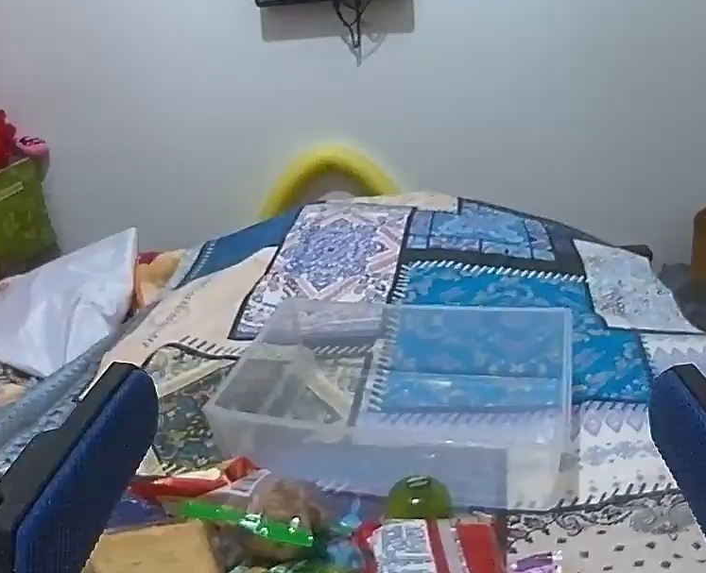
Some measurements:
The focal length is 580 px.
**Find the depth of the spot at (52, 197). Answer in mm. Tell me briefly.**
The distance from the camera to the spot at (52, 197) is 1800 millimetres.

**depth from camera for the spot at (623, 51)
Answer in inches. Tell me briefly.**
The camera is separated from the spot at (623, 51) by 52.3 inches.

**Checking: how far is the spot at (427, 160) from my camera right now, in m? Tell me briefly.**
The spot at (427, 160) sits 1.557 metres from the camera.

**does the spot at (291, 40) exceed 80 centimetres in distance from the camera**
yes

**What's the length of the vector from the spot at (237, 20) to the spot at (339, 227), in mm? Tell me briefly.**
The straight-line distance between the spot at (237, 20) and the spot at (339, 227) is 983 millimetres.

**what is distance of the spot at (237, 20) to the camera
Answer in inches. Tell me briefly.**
In this image, the depth of the spot at (237, 20) is roughly 57.5 inches.

